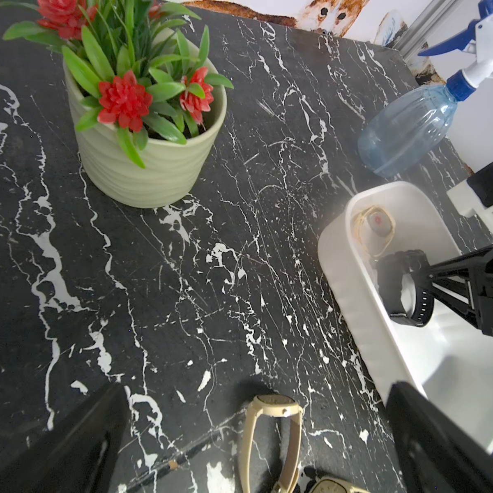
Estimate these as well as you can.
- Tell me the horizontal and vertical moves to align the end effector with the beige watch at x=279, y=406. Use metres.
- Right: 0.016 meters, down: 0.111 meters.
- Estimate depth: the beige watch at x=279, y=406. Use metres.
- ~0.208 meters.
